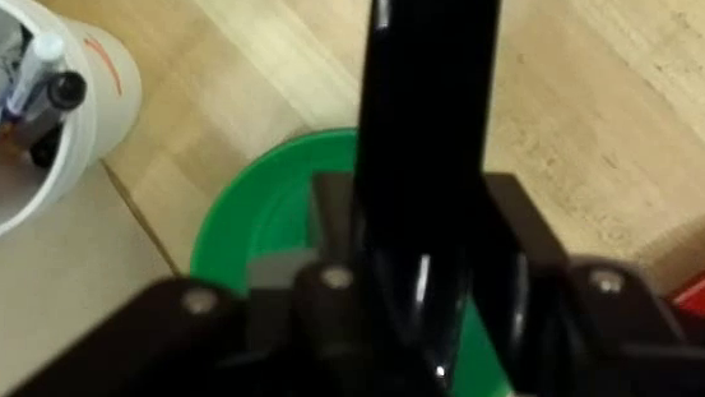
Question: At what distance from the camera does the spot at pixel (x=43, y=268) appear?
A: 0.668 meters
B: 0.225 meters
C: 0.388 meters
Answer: C: 0.388 meters

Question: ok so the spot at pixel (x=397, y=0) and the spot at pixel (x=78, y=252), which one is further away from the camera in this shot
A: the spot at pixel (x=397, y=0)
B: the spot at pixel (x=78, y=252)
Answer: B: the spot at pixel (x=78, y=252)

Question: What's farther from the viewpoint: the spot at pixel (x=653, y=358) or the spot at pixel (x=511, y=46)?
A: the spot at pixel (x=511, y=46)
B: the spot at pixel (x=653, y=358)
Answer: A: the spot at pixel (x=511, y=46)

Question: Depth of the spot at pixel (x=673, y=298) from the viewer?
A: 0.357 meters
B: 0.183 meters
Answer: A: 0.357 meters

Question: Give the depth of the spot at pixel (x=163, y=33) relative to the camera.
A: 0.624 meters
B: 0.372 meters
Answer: B: 0.372 meters

